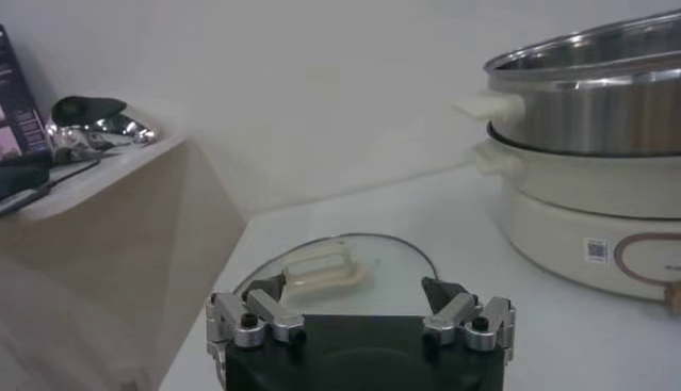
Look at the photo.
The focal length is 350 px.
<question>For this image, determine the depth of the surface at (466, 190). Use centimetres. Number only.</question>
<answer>61.0</answer>
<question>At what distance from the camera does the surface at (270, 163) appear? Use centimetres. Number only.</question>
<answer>72.6</answer>
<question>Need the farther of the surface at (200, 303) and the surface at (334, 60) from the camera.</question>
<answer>surface at (200, 303)</answer>
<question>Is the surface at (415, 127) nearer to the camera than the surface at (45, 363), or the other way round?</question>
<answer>surface at (415, 127)</answer>
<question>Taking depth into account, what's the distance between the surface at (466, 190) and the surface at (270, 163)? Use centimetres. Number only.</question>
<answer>38.7</answer>
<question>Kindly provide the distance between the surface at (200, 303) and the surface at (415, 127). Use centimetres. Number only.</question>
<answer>65.7</answer>
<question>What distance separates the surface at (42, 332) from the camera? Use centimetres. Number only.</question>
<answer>92.8</answer>
